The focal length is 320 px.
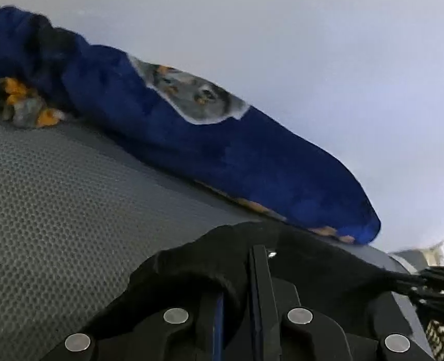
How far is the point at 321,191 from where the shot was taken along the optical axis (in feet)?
1.549

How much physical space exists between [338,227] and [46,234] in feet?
1.551

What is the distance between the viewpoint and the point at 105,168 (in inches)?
12.38

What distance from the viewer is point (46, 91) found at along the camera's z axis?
26.0 cm

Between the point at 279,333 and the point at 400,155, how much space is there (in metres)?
0.676

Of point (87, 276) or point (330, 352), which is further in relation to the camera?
point (87, 276)

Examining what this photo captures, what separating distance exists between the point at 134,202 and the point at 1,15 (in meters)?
0.232

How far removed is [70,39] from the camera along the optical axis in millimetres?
262

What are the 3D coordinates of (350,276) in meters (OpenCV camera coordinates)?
(0.095, 0.073, 0.217)

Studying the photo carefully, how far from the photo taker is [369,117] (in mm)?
526

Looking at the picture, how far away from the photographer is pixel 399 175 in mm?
676

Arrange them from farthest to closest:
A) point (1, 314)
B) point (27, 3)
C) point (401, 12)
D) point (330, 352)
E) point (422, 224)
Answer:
point (422, 224)
point (401, 12)
point (27, 3)
point (1, 314)
point (330, 352)

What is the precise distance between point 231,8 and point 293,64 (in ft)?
0.409

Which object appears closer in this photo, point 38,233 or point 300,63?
point 38,233

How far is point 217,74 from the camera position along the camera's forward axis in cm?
41.0

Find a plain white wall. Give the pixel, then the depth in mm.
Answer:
[286,1], 355 mm

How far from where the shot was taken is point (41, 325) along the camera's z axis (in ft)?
0.580

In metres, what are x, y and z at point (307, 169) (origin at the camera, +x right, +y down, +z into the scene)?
(0.121, -0.015, 0.440)
